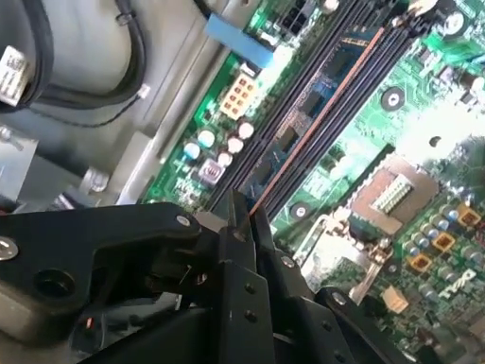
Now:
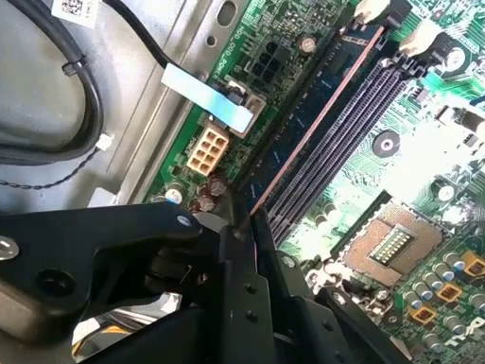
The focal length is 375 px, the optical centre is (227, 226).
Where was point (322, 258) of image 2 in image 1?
[332, 205]
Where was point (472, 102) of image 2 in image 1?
[468, 59]
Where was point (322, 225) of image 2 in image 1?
[334, 172]
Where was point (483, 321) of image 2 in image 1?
[473, 274]
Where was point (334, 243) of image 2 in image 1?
[343, 191]
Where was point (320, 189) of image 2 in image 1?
[333, 139]
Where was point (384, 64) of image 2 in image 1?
[394, 24]
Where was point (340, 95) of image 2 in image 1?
[355, 50]
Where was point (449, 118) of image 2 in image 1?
[448, 77]
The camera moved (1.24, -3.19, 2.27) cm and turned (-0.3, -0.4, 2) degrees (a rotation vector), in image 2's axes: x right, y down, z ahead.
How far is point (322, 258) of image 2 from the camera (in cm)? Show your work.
In image 1: (332, 205)
Lens distortion: small
Corrected for the turn = (332, 205) rotated by (0.3, 0.4, -2) degrees = (334, 199)
Parallax in y = 199 - 258 = -59 px
Pixels from centre = 199 - 226 = -27 px
Depth = (focal length × move down - pixels from centre × move ahead) / parallax = (375 × (-3.19) - (-27) × 2.27) / (-59) = (-1196.25 - (-61.29)) / (-59) = -1134.96 / (-59) = 19.2 cm
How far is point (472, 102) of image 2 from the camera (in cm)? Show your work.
In image 1: (468, 59)
Lens distortion: small
Corrected for the turn = (468, 59) rotated by (0.3, 0.4, -2) degrees = (466, 47)
Parallax in y = 47 - 102 = -55 px
Pixels from centre = 47 - 226 = -179 px
Depth = (focal length × move down - pixels from centre × move ahead) / parallax = (375 × (-3.19) - (-179) × 2.27) / (-55) = (-1196.25 - (-406.33)) / (-55) = -789.92 / (-55) = 14.4 cm
